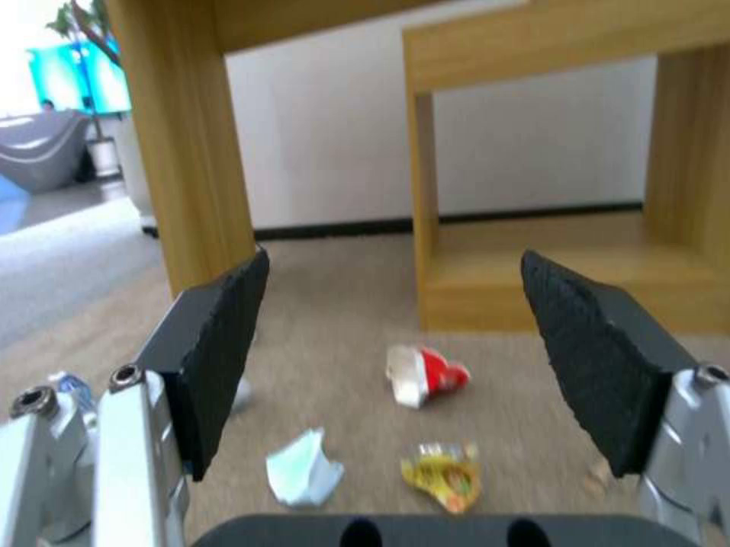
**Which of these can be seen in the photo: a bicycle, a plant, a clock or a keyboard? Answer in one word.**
Plant

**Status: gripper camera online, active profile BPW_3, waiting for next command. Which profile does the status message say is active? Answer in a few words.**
Profile BPW_3

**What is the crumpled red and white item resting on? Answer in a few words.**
On the carpeted floor

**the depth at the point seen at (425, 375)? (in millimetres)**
~608 millimetres

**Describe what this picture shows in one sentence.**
An open two-fingered gripper with black pads faces a carpeted floor scattered with small crumpled litter, with wooden furniture and a pale wall behind it.

